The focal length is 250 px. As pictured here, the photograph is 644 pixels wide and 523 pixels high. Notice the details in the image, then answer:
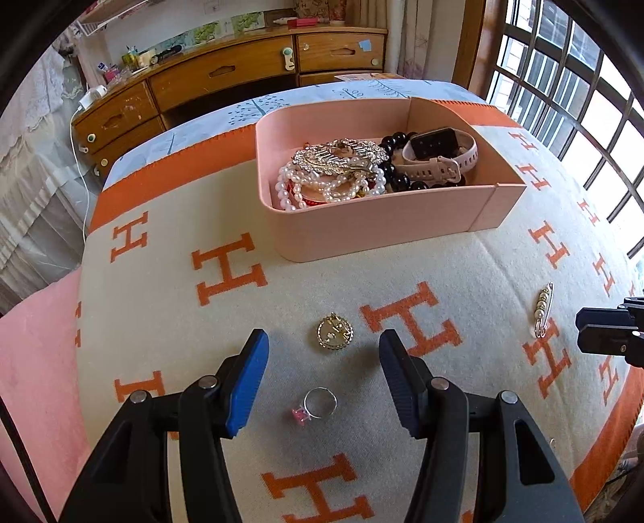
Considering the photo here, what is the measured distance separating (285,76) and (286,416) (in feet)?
3.09

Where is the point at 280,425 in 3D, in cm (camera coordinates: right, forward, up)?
(-2.1, 10.8, -7.8)

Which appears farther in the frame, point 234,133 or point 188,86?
point 188,86

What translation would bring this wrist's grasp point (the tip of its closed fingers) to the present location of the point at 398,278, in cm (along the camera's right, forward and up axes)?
(4.8, 1.5, 3.2)

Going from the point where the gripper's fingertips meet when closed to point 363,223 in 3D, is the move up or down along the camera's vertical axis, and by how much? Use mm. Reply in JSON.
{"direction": "up", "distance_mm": 62}

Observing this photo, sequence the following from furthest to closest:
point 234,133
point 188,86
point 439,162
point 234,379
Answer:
point 188,86 → point 234,133 → point 439,162 → point 234,379

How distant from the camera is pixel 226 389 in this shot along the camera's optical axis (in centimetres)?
7.4

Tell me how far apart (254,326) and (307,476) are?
8.9 cm

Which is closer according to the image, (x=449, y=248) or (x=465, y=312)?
(x=465, y=312)

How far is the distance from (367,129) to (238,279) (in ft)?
0.59

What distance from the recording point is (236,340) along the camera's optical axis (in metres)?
0.13

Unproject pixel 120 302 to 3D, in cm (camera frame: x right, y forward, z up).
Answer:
(-15.4, 14.3, -2.3)

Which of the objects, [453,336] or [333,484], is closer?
[333,484]

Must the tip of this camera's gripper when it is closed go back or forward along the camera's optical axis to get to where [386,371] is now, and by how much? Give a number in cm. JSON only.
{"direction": "back", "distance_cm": 2.5}

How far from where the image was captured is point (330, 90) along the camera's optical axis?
0.29 meters

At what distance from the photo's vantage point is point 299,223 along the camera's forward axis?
0.12 metres

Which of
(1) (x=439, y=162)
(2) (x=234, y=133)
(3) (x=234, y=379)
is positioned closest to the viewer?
(3) (x=234, y=379)

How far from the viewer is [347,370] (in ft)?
0.40

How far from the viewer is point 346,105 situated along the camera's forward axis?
180mm

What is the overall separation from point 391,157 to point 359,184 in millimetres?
57

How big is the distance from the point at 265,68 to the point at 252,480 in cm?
94.7

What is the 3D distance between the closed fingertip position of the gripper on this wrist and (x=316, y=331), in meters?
0.004

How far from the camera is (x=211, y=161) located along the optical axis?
213 mm

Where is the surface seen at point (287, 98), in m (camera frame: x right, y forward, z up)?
(-0.047, 0.285, 0.248)

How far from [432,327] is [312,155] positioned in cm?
14.7

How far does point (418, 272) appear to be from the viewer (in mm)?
147

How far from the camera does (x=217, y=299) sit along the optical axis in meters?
0.14
